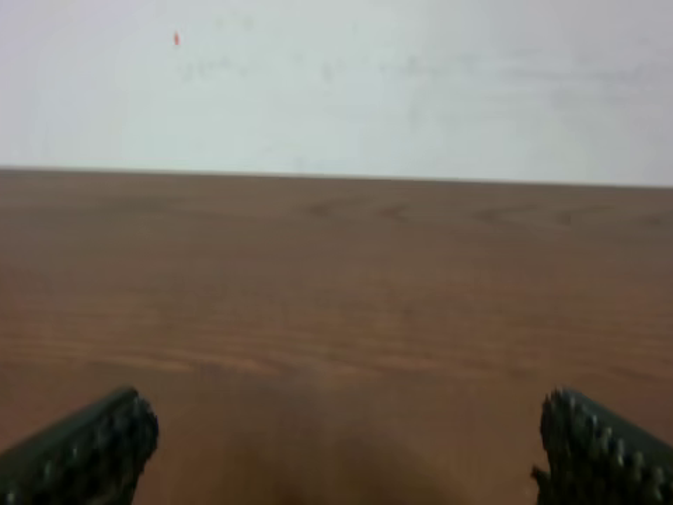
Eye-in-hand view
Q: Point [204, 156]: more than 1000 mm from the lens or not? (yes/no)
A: no
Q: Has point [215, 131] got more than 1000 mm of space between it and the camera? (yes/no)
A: no
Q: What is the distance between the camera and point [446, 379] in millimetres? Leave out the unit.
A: 316
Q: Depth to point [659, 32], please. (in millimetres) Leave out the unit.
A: 512
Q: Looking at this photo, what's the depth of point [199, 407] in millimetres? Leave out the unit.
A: 295
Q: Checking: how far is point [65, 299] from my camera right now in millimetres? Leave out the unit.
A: 389
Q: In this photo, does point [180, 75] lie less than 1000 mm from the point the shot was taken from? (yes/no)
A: yes
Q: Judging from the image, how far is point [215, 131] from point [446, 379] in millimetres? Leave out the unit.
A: 434
